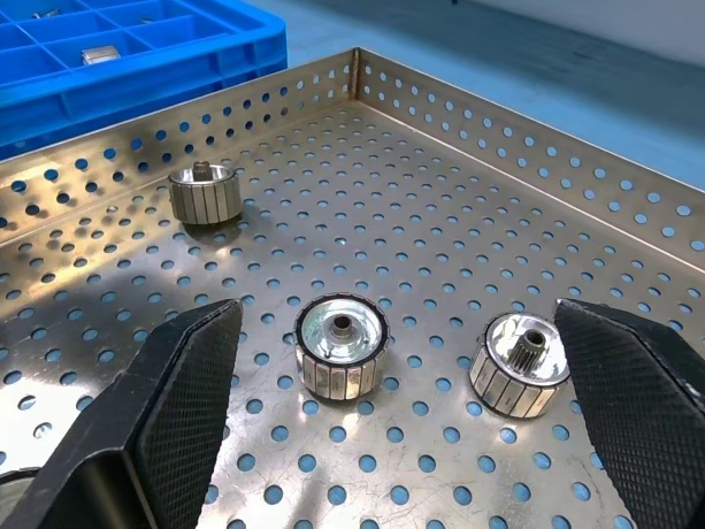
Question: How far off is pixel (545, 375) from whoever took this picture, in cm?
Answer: Roughly 17 centimetres.

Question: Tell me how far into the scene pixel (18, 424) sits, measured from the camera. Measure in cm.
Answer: Close to 17 centimetres.

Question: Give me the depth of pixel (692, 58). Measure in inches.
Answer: I'd say 18 inches.

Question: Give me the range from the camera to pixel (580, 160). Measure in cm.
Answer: Its depth is about 28 centimetres.

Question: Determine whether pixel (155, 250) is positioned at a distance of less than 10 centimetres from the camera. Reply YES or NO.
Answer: NO.

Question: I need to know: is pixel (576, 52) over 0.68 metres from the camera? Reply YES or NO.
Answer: NO.

